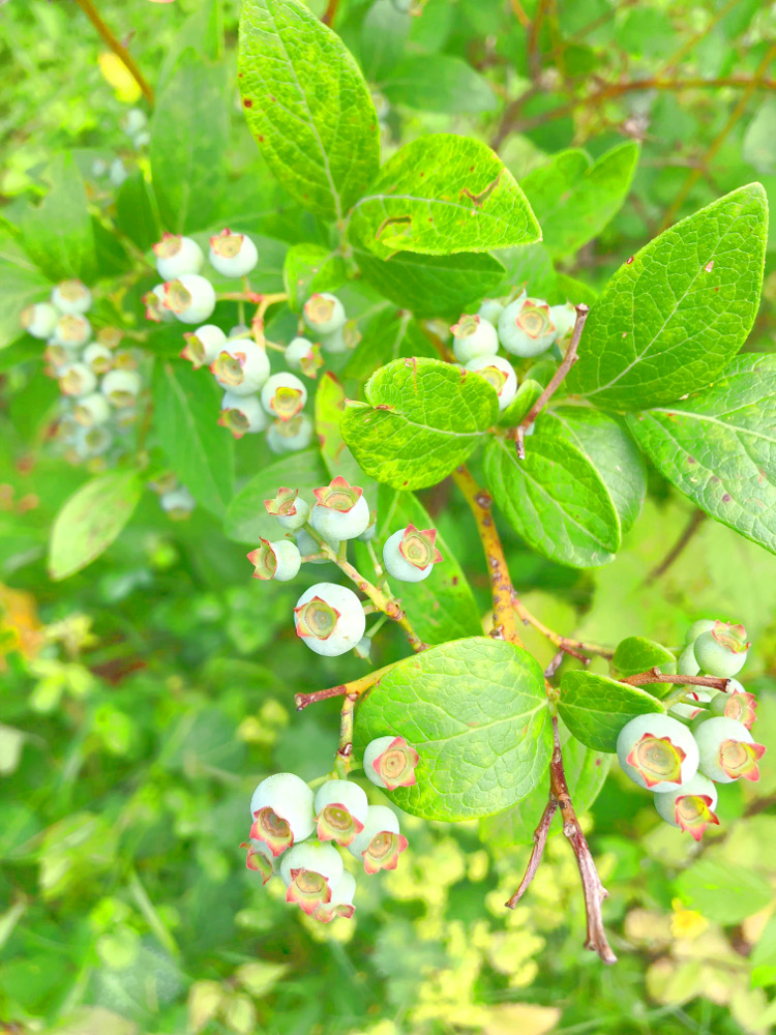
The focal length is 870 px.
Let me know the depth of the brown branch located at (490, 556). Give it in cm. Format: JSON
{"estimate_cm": 14.7}

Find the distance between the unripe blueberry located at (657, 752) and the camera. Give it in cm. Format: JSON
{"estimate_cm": 11.7}

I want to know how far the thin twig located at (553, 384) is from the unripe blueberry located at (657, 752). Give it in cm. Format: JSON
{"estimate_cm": 5.4}

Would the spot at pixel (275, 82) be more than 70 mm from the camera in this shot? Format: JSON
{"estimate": true}

